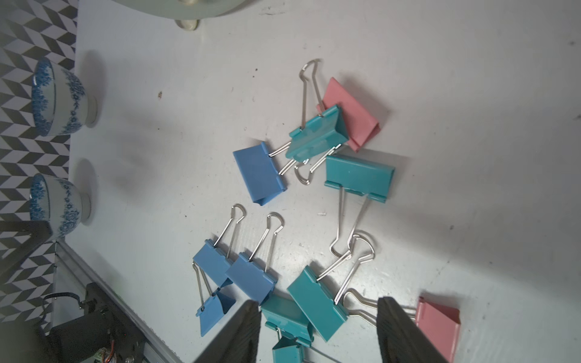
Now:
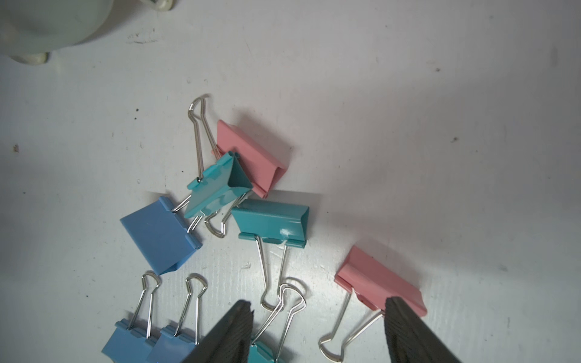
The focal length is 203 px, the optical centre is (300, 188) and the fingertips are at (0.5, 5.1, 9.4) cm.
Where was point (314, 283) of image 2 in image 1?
[385, 241]
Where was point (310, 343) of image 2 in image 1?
[370, 295]
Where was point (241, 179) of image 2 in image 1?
[342, 129]
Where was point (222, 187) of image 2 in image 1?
[319, 136]
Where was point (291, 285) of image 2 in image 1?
[363, 237]
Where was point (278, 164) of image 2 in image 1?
[377, 121]
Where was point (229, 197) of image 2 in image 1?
[318, 149]
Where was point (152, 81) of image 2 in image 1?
[273, 46]
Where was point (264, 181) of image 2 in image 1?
[360, 136]
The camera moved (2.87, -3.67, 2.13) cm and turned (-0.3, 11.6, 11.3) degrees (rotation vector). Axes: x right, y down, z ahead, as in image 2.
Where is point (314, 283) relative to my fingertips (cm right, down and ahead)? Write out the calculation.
Same point in image 1: (385, 241)
Lens distortion: small
Corrected for the turn = (385, 241) rotated by (0.3, -11.6, -11.3) degrees = (348, 224)
Shift in y = 224 - 283 = -59 px
Pixels from centre = 224 - 188 = 36 px
Depth = (focal length × move down - pixels from centre × move ahead) / shift = (203 × (-3.67) - 36 × 2.13) / (-59) = (-745.01 - 76.68) / (-59) = -821.69 / (-59) = 13.9 cm
Right of the camera ≈ 0.9 cm
Down from the camera ≈ 6.1 cm
Offset = (right, down, depth) - fingertips = (0.9, 6.1, 13.9) - (0.5, 5.1, 9.4) = (0.4, 1.0, 4.5) cm
Between the fingers? no
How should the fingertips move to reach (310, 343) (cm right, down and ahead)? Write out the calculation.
Same point in image 1: (370, 295)
Lens distortion: small
Corrected for the turn = (370, 295) rotated by (0.3, -11.6, -11.3) degrees = (345, 277)
Shift in y = 277 - 343 = -66 px
Pixels from centre = 277 - 188 = 89 px
Depth = (focal length × move down - pixels from centre × move ahead) / shift = (203 × (-3.67) - 89 × 2.13) / (-66) = (-745.01 - 189.57) / (-66) = -934.58 / (-66) = 14.2 cm
Right of the camera ≈ 0.6 cm
Down from the camera ≈ 10.1 cm
Offset = (right, down, depth) - fingertips = (0.6, 10.1, 14.2) - (0.5, 5.1, 9.4) = (0.1, 5.0, 4.8) cm
Between the fingers? no
